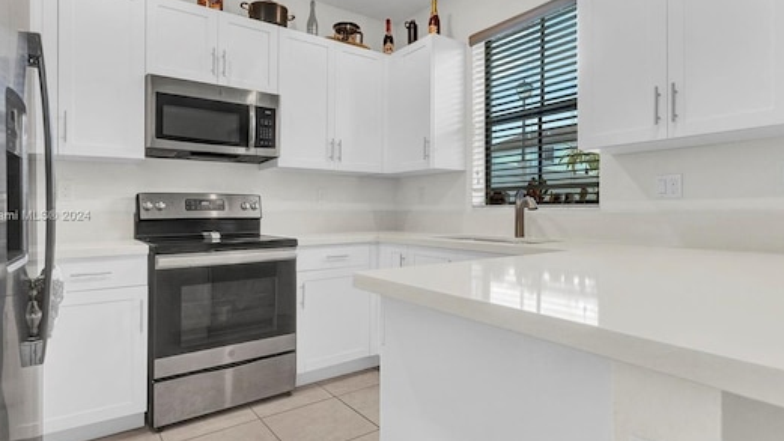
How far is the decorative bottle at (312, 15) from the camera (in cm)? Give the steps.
Endpoints: (312, 0), (312, 35)
True size ≈ 27.4 cm
Size in the image = 35 − 0 = 35 px
Focal length ≈ 440 px
Distance from the camera = focal length × true size / size in the image = 440 × 27.4 / 35 = 344.5 cm
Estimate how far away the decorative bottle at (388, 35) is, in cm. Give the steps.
Endpoints: (388, 17), (388, 54)
True size ≈ 30.5 cm
Size in the image = 54 − 17 = 37 px
Distance from the camera = focal length × true size / size in the image = 440 × 30.5 / 37 = 362.7 cm
